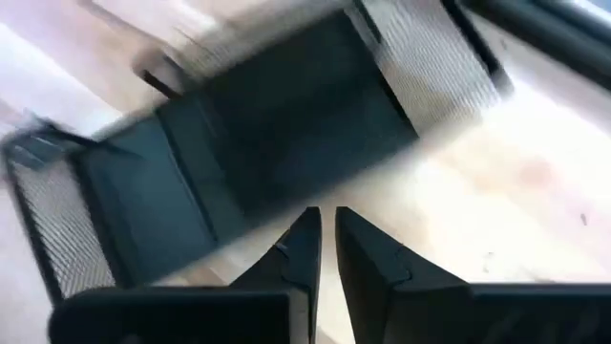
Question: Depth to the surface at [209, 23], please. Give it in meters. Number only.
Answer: 0.210

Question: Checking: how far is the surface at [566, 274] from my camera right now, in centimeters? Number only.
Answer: 17.4

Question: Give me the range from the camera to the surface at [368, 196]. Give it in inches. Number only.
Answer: 7.4

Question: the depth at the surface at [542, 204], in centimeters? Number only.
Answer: 17.9

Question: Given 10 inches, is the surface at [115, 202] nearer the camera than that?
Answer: yes

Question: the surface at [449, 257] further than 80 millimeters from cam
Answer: yes

